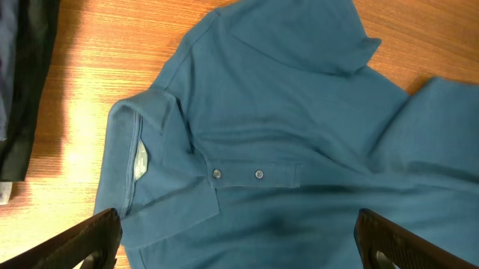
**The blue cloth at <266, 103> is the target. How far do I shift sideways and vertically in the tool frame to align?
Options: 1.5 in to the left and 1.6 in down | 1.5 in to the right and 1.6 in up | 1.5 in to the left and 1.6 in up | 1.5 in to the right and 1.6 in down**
1.5 in to the right and 1.6 in down

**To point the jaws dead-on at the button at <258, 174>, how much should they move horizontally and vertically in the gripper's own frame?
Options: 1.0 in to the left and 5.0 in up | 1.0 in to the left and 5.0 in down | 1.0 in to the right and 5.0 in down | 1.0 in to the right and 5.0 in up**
1.0 in to the right and 5.0 in down

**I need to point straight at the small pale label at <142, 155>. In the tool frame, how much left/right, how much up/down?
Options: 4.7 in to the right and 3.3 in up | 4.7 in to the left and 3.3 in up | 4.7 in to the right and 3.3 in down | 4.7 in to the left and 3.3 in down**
4.7 in to the left and 3.3 in down

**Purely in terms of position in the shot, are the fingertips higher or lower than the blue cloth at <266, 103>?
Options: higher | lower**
lower

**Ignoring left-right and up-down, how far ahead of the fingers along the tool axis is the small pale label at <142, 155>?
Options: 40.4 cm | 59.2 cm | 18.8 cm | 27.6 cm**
18.8 cm

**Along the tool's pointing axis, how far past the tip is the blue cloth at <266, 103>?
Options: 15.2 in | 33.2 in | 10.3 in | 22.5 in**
10.3 in

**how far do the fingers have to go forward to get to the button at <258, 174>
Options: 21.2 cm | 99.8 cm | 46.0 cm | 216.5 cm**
21.2 cm

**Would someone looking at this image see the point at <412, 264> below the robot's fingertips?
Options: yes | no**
yes

